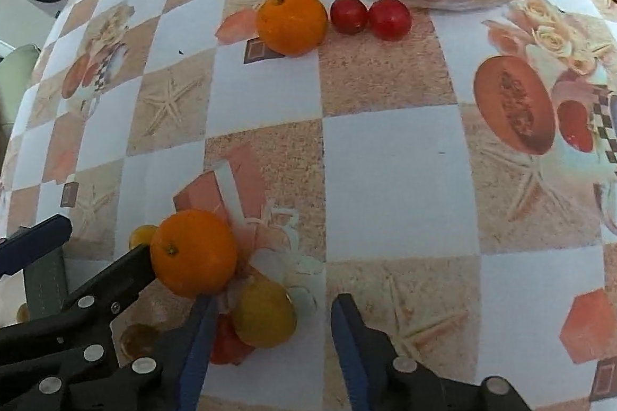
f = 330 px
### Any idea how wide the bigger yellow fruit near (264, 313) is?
25 mm

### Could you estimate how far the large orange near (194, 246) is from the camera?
125 mm

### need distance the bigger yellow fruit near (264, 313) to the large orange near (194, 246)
38 mm

